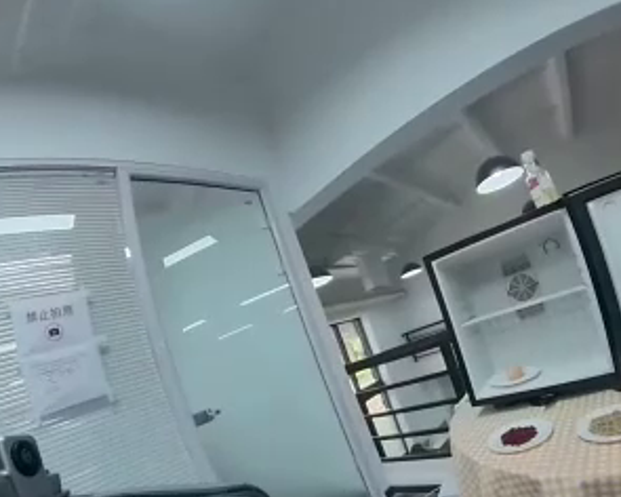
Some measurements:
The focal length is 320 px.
Operator: Please report the distance between the lens and the surface at (245, 66). I need it in meters. Tell me briefly.
Robot: I'd estimate 2.84 meters.
Operator: Measure the straight-line distance from the surface at (295, 180) to the surface at (173, 163). I need it in meters. Tell me briefly.
Robot: 0.87 meters or so.
Operator: How much distance lies between the surface at (590, 121) and the surface at (478, 152), point to point? I need it in meters. Tell me briefly.
Robot: Roughly 1.67 meters.
Operator: Let me check the distance from the surface at (245, 66) to the surface at (205, 268). I need it in meters. Tell me briefly.
Robot: Roughly 1.97 meters.
Operator: Give the depth of the surface at (173, 163) relative to the camera. I need it in meters. Tell me briefly.
Robot: 2.02 meters from the camera.
Operator: Of the surface at (590, 121) and the surface at (605, 487), which has the smaller depth? Tell me briefly.
Robot: the surface at (605, 487)
Operator: Which lies at the greater depth: the surface at (205, 268) or the surface at (478, 152)? Tell me briefly.
Robot: The surface at (478, 152), it's more distant.
Operator: Is the surface at (295, 180) more than 5 meters from where the picture was taken? Write 1 for yes and 0 for no.
Robot: 0
